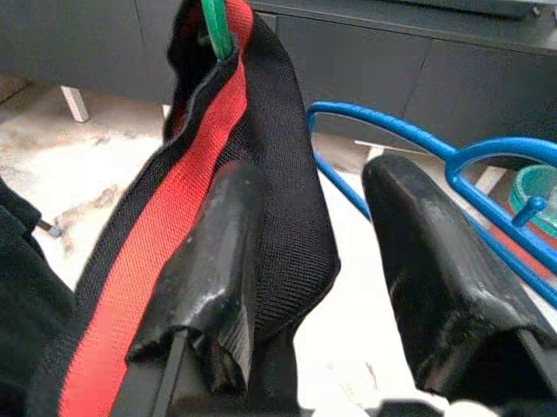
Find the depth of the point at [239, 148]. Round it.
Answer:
~5 inches.
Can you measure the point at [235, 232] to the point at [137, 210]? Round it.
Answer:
~2 inches.
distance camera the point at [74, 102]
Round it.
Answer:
~48 inches.
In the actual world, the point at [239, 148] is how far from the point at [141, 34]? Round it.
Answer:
~37 inches.
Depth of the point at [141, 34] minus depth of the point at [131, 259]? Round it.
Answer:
~32 inches.
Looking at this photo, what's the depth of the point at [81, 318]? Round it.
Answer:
~3 inches.
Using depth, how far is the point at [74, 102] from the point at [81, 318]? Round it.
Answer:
~54 inches.
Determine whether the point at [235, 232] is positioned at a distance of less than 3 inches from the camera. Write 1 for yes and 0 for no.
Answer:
1
